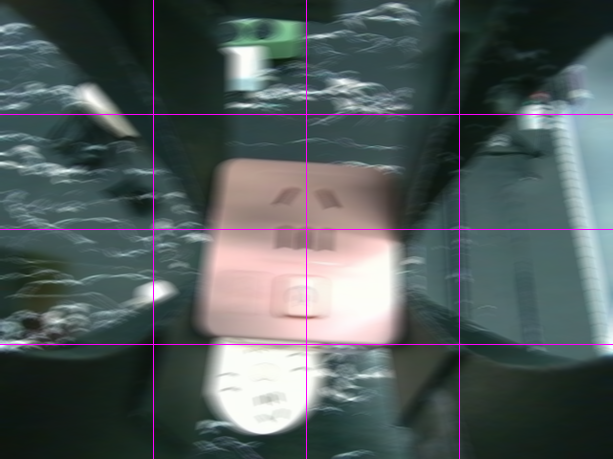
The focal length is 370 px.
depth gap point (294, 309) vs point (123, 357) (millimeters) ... 41
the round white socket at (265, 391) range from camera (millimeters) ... 324
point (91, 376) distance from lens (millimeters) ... 54
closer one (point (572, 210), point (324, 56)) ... point (572, 210)
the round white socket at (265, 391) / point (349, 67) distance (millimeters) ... 413
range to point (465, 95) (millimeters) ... 71
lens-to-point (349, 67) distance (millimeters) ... 500
